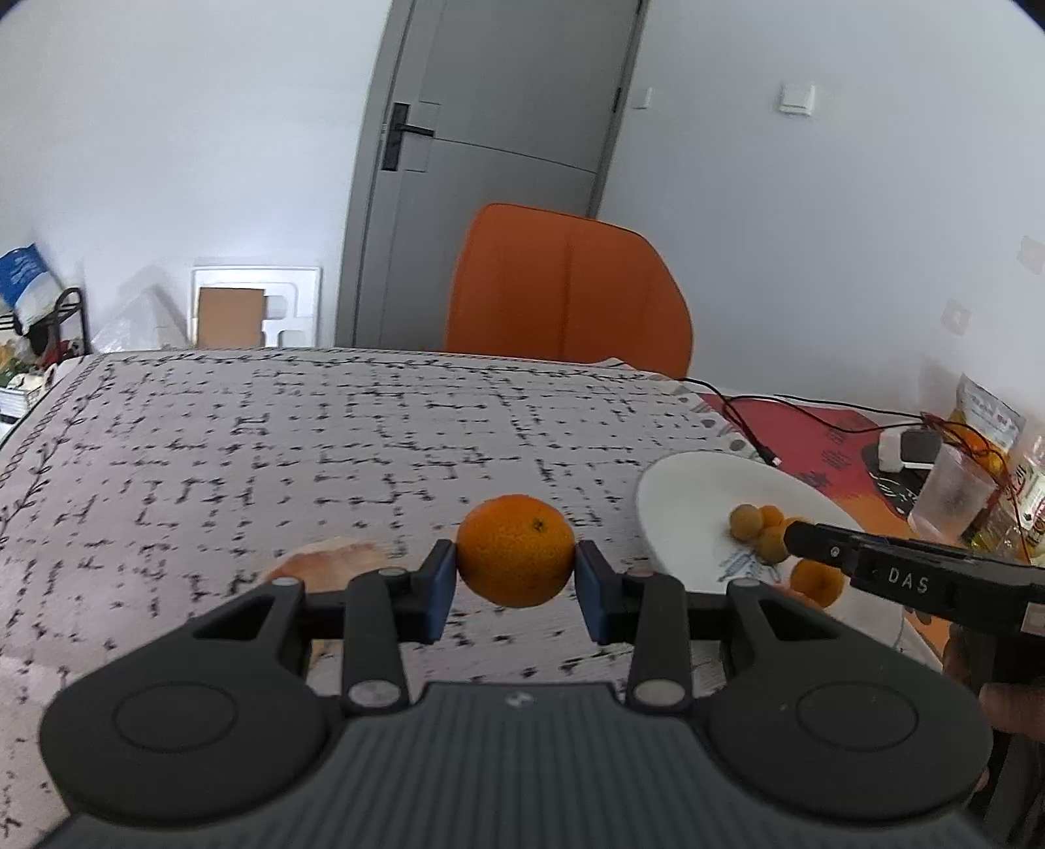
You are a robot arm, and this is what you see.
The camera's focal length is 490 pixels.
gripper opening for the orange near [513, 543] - 3.4cm
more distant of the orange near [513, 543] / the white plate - The white plate
